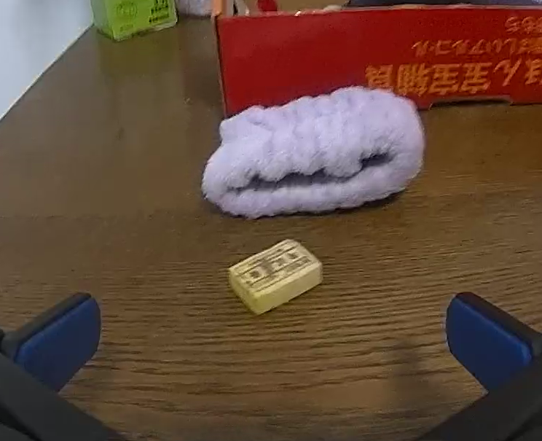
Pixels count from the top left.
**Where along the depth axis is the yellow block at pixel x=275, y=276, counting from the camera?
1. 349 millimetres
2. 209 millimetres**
2.

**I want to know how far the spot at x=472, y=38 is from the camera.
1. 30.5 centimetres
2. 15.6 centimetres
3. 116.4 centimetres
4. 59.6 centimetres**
1.

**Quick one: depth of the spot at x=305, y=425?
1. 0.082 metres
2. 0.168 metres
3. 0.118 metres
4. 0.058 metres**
2.

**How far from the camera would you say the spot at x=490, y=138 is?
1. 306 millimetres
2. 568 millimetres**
1.

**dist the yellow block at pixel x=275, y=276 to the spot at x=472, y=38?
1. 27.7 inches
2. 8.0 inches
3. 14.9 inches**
2.

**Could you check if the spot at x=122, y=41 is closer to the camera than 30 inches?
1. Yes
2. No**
1.

